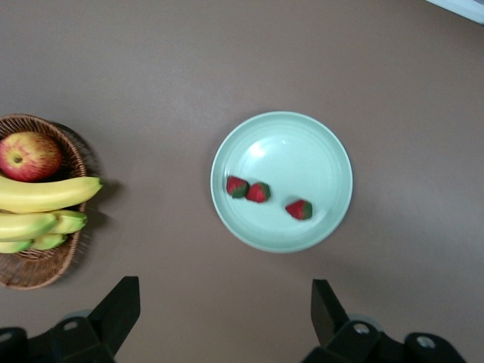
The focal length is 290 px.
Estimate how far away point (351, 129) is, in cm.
41.8
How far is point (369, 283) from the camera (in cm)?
44.0
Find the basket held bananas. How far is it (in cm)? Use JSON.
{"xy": [46, 194], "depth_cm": 39.5}
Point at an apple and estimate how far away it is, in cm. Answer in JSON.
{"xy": [29, 155], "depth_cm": 39.7}
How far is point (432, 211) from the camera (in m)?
0.419
